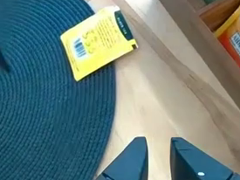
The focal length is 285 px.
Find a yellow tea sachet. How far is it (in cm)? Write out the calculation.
Pixel: (98, 40)
Edge pixels: (67, 58), (125, 24)
Size in the image = √((125 − 67)² + (58 − 24)²) = 67 px
Actual size ≈ 7.4 cm
Depth = focal length × actual size ÷ size in the image = 285 × 7.4 ÷ 67 = 31.5 cm
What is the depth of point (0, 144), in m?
0.31
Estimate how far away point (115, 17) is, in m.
0.31
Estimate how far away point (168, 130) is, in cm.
26.7
